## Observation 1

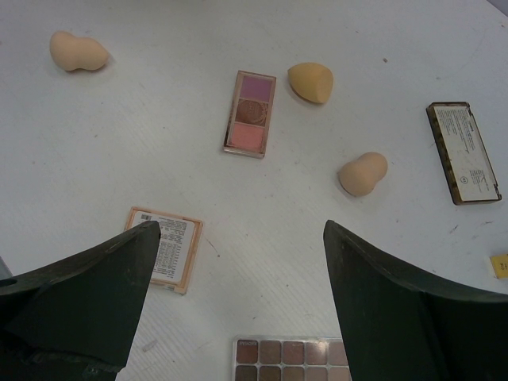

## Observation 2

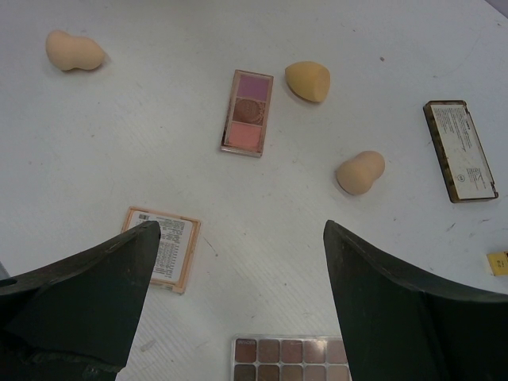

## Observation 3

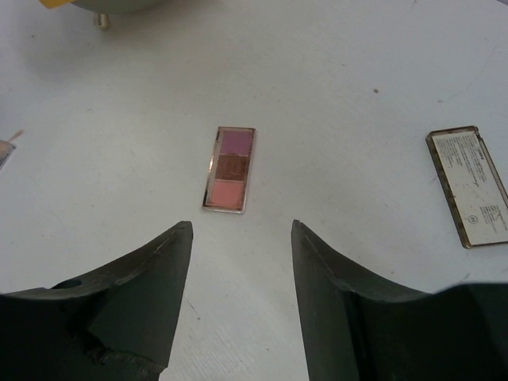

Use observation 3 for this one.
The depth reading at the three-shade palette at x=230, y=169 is 35.6 centimeters.
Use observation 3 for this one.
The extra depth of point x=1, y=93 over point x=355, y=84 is 6.7 centimeters.
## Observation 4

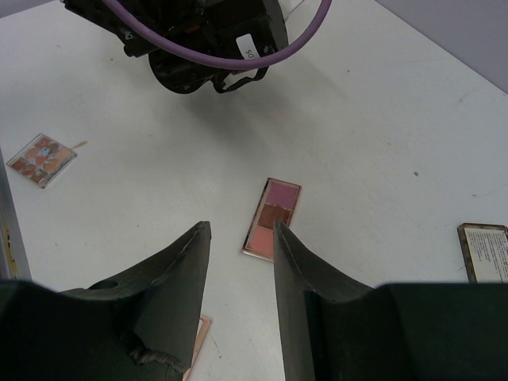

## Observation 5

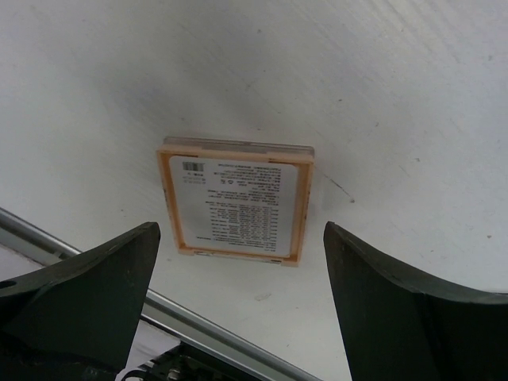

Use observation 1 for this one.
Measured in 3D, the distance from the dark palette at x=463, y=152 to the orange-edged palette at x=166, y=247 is 34.7 centimeters.
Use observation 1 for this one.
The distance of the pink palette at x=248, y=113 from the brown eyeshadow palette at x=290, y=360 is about 25.4 centimeters.
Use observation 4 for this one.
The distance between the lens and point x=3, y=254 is 38.3 centimeters.
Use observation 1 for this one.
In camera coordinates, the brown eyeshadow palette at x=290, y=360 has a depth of 27.6 centimeters.
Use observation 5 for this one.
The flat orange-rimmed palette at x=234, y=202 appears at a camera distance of 15.2 centimeters.
